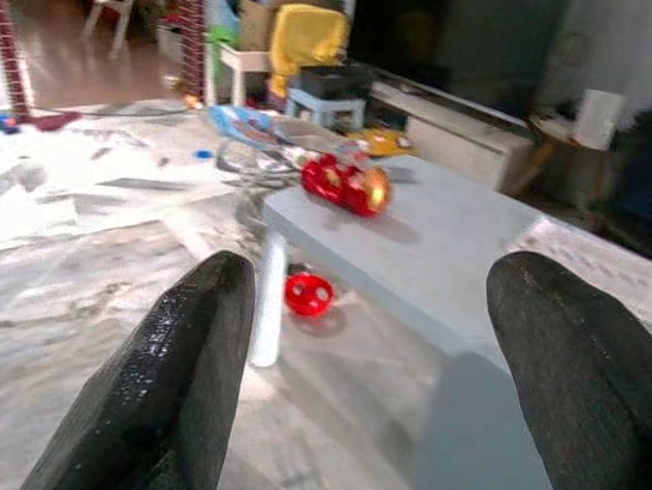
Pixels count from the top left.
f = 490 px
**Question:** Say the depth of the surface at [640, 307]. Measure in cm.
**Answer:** Somewhere near 81.7cm.

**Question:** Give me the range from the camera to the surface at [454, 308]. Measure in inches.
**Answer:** 30.1in from the camera.

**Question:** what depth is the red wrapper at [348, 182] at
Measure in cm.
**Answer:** I'd say 92.8cm.

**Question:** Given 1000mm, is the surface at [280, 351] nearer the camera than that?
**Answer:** No

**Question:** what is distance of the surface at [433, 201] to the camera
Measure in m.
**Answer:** Around 1.055m.

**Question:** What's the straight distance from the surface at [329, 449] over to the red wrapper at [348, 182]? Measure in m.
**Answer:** They're about 0.569m apart.

